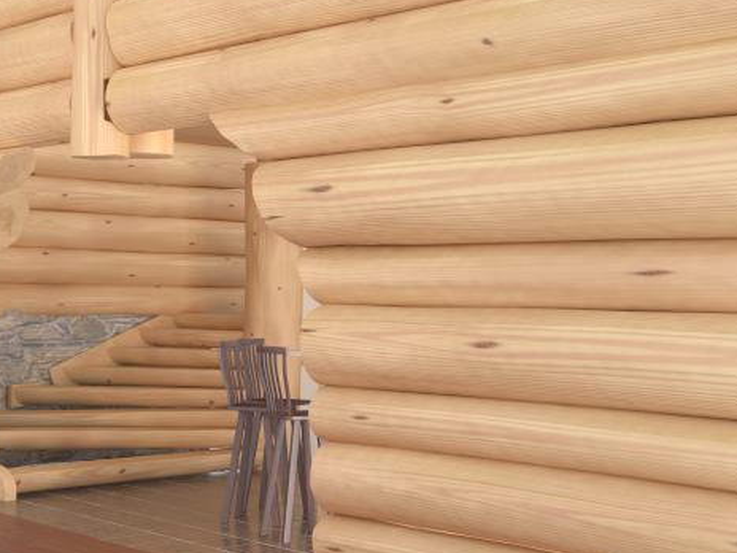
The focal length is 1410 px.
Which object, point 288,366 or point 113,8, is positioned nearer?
point 113,8

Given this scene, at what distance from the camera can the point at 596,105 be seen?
6.56 meters

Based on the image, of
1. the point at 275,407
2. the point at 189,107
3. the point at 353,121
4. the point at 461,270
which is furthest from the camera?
the point at 275,407

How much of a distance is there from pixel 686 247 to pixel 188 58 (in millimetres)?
3749

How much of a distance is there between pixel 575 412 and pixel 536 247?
83 cm

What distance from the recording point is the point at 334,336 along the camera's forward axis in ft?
25.1

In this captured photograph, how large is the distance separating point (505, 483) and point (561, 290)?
37.8 inches

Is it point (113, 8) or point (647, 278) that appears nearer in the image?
point (647, 278)

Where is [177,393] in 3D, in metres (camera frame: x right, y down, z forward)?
(-1.79, 1.09, 13.08)

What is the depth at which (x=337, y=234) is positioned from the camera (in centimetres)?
772

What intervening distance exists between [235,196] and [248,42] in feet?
20.3

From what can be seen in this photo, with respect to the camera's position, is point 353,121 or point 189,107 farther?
point 189,107

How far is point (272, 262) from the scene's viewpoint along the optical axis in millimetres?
13258

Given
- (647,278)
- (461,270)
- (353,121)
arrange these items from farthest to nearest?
1. (353,121)
2. (461,270)
3. (647,278)

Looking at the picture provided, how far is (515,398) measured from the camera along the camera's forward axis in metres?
6.92

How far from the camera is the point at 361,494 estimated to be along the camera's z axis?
24.6 feet

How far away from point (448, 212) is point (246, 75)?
6.05 ft

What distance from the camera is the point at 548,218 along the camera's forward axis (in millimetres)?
6673

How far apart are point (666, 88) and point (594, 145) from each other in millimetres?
414

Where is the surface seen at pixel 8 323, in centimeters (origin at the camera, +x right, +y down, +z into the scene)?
(-333, 43, 1282)

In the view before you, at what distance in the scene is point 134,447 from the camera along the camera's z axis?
12452 millimetres

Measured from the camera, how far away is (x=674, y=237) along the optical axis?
6.38 m

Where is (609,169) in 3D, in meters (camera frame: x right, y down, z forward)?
(1.05, -0.47, 6.38)
